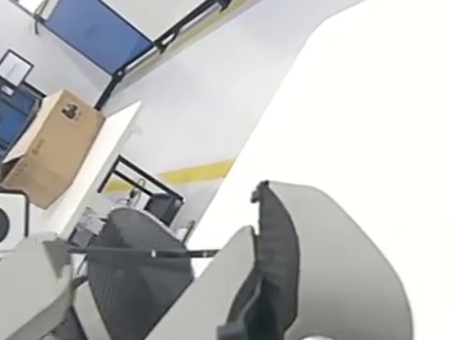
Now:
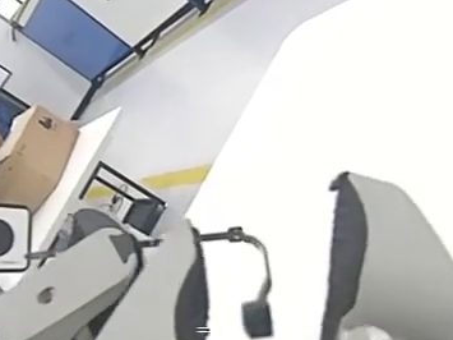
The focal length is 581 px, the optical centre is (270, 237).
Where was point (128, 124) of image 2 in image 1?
[147, 118]
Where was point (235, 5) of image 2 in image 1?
[257, 1]
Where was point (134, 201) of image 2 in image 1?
[152, 196]
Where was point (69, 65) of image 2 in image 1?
[90, 59]
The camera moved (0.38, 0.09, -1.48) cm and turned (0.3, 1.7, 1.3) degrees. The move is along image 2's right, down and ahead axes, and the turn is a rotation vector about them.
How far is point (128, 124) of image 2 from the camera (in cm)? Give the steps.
In image 1: (147, 118)
Lens distortion: small
With the camera's turn undone = (147, 118) rotated by (-0.3, -1.7, -1.3) degrees = (126, 123)
Shift in x = 126 - 128 = -2 px, too small to triangulate
Depth by eye ~ 369.8 cm
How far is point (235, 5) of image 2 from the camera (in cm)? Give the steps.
In image 1: (257, 1)
Lens distortion: small
With the camera's turn undone = (257, 1) rotated by (-0.3, -1.7, -1.3) degrees = (234, 5)
Shift in x = 234 - 235 = -1 px, too small to triangulate
Depth by eye ~ 324.6 cm
